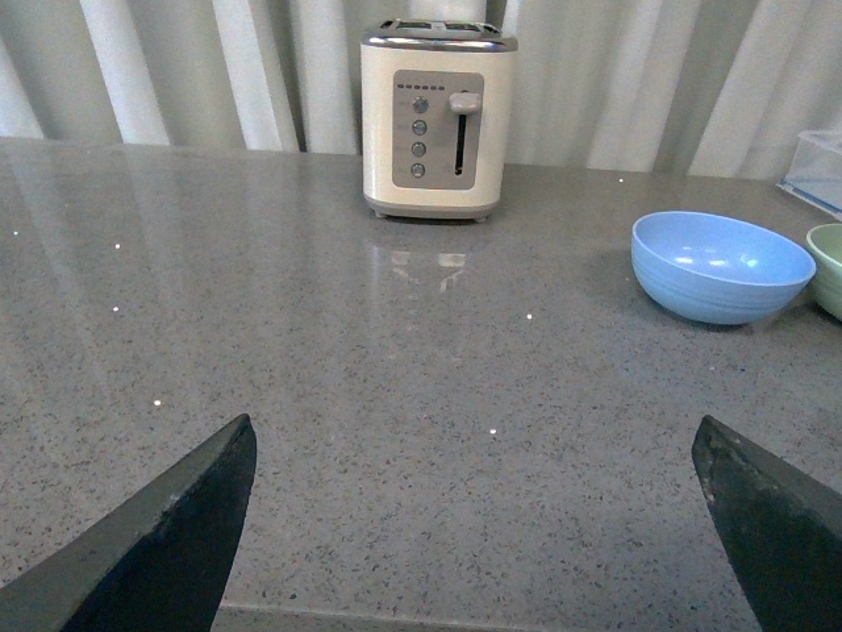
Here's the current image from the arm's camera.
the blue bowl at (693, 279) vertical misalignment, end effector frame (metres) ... down: 0.09
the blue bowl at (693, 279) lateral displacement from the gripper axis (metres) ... right: 0.19
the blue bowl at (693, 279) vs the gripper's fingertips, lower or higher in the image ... higher
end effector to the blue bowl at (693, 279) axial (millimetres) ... 261
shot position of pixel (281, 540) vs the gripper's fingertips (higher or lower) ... lower
